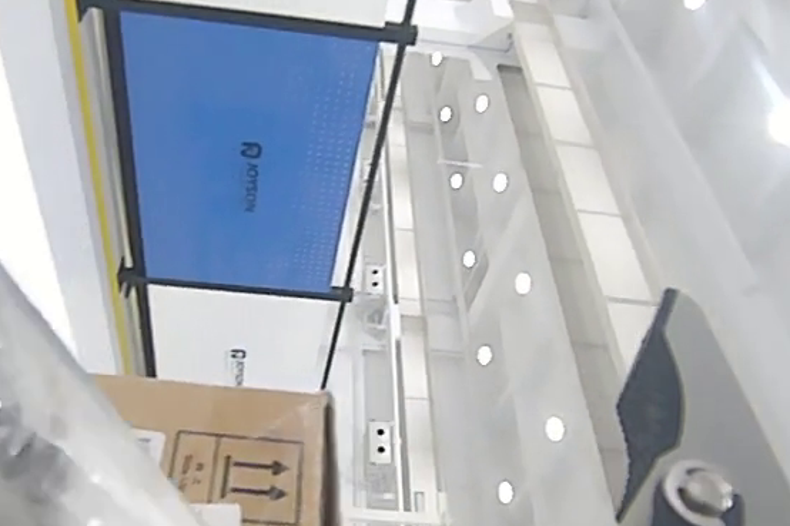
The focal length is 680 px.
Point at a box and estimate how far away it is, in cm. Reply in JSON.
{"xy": [263, 451], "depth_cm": 25.7}
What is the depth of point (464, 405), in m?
6.744
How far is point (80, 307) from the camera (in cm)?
280.2
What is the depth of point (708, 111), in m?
5.264
